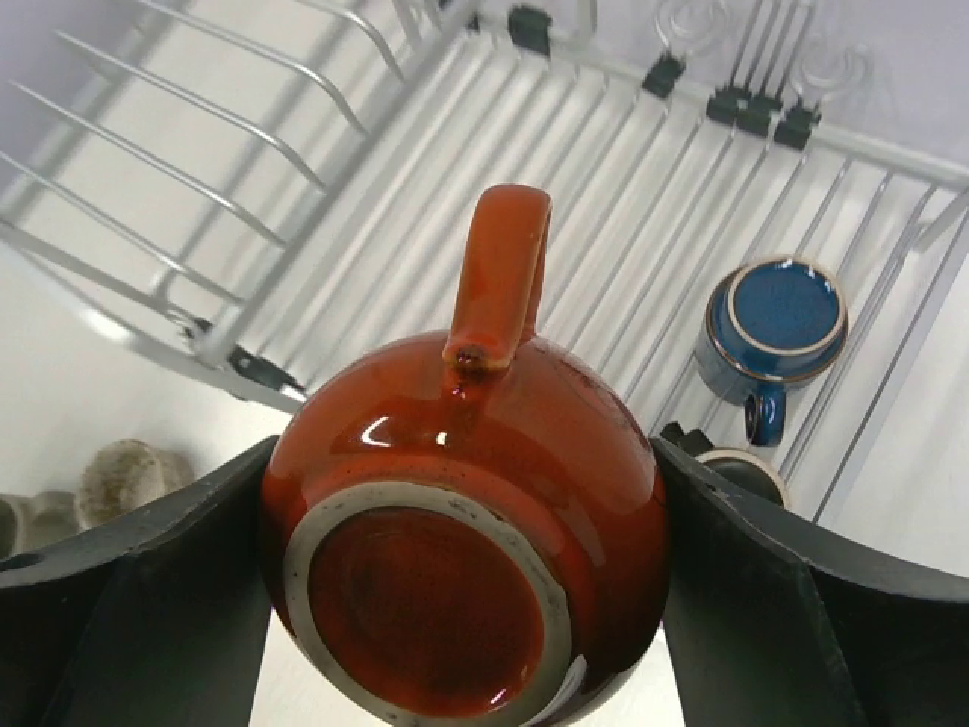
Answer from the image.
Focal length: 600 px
Prompt: The length of the dark blue cup seen at [775, 321] is what (centimeters)? Format: JSON
Response: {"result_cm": 8.5}

Prompt: Depth-wise, the brown mug seen at [465, 536] or the dark blue cup seen at [775, 321]: which comes first? Format: JSON
Response: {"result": "brown mug"}

Prompt: I'd like to know the width of the dark blue cup seen at [775, 321]. Use centimeters. Format: JSON
Response: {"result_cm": 5.9}

Prompt: Please determine how far apart the brown mug seen at [465, 536] and the dark blue cup seen at [775, 321] are. Use centimeters. Format: JSON
Response: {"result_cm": 23.0}

